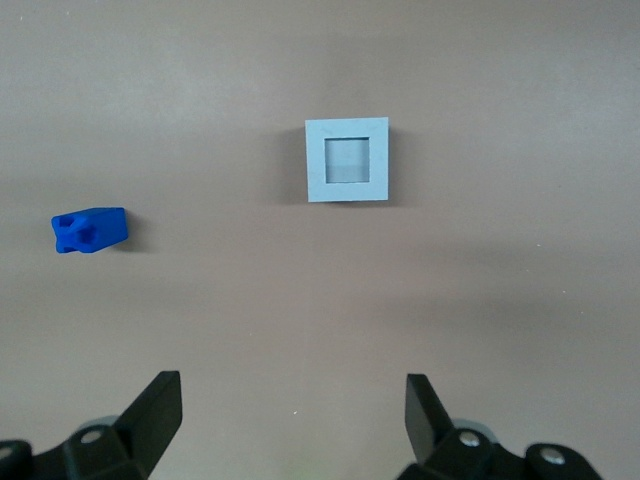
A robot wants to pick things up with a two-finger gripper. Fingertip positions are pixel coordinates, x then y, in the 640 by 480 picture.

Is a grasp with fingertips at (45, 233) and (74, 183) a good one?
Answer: No

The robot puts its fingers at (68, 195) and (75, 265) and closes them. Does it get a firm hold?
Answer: Yes

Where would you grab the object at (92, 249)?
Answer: [[68, 255], [94, 204]]

